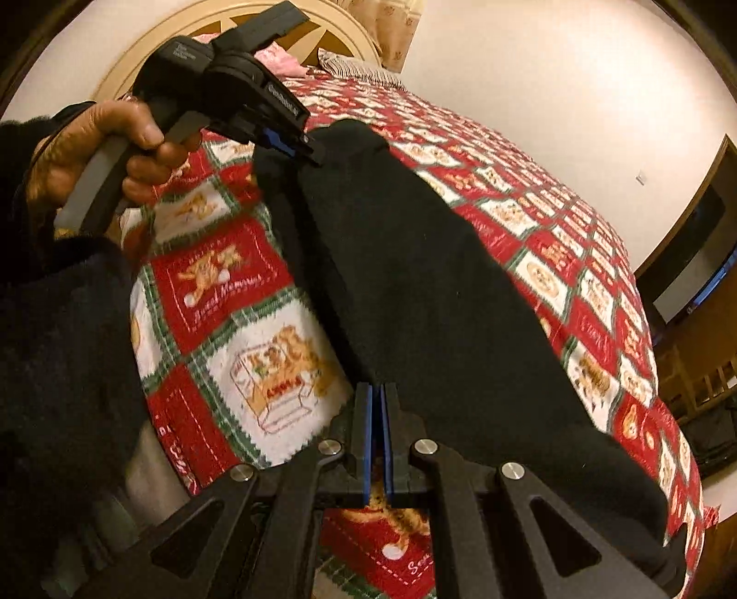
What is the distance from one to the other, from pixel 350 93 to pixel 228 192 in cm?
80.1

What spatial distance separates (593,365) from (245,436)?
0.292m

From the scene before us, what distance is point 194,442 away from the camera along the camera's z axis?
4.63 inches

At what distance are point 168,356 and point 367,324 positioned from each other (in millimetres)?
125

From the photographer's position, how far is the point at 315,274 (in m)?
0.190

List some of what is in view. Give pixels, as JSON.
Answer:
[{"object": "pants", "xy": [414, 277]}]

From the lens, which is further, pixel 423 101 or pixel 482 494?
pixel 423 101

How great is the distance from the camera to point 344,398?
0.150 meters

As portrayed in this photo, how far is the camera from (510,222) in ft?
1.218

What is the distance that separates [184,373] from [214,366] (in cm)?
2.1

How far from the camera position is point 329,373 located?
15.5 cm

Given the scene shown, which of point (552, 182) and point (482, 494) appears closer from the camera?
point (482, 494)

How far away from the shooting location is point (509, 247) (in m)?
0.311

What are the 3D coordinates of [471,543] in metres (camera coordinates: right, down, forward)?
(0.021, 0.046, 0.041)

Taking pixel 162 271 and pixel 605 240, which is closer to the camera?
pixel 162 271

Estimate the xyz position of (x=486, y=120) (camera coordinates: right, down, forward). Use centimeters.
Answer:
(93.2, -158.4, 174.0)

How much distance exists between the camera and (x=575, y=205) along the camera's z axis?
69.4 centimetres

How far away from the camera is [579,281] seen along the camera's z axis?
333mm
